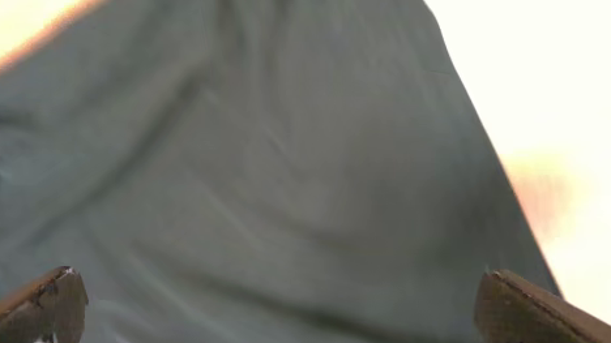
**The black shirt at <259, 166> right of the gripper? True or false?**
False

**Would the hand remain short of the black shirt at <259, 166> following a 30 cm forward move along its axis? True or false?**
False

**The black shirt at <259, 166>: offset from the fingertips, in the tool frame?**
Left by 1.4 cm, down by 6.3 cm, forward by 17.5 cm

